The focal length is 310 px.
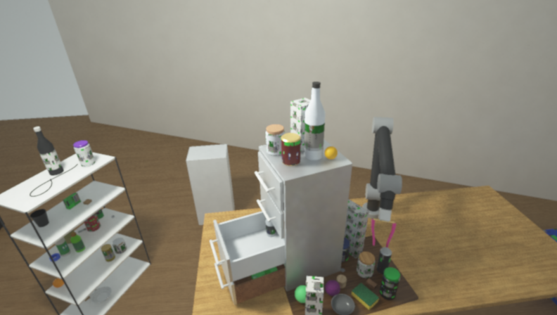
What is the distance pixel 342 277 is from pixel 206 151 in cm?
173.1

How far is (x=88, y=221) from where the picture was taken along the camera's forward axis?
86.14 inches

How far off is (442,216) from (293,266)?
3.355 ft

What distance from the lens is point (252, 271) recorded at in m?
1.314

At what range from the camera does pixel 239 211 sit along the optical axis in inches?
75.89

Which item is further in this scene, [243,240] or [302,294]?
[243,240]

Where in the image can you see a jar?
[366,264]

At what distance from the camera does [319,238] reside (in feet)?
4.424

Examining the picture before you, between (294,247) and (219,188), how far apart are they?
1.639 meters

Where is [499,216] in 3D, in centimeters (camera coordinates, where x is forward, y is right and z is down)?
(182.0, 130.0, 35.0)

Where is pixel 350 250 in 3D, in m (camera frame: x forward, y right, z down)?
(1.594, 0.367, 0.475)

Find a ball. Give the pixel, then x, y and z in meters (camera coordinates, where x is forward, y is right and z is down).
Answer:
(330,152), at (1.212, 0.203, -0.017)

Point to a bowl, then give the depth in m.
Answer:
(342, 304), 1.364 m

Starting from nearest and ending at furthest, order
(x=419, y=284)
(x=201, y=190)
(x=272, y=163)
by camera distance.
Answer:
(x=272, y=163) → (x=419, y=284) → (x=201, y=190)

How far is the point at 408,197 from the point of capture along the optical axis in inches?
78.56

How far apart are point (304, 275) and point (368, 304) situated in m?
0.295

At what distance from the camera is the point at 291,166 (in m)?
1.208

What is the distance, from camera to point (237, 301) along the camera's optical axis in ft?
4.483

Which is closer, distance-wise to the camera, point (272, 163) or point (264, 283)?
point (272, 163)

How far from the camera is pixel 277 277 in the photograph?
1395 mm
